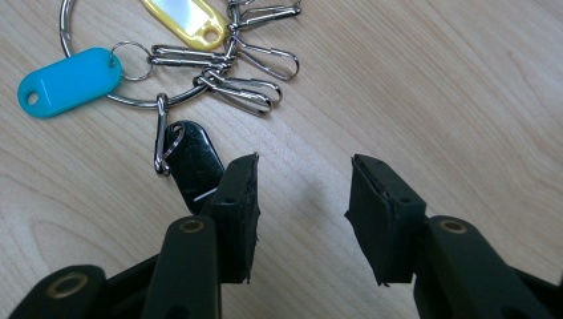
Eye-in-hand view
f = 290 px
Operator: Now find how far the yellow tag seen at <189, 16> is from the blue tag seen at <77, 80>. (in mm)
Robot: Roughly 59 mm.
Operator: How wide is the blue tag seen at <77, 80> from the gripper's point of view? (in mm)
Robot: About 21 mm across.
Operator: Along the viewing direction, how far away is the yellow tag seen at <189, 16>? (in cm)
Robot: Roughly 14.1 cm from the viewpoint.
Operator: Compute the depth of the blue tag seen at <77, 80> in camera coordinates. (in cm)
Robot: 12.6 cm from the camera.
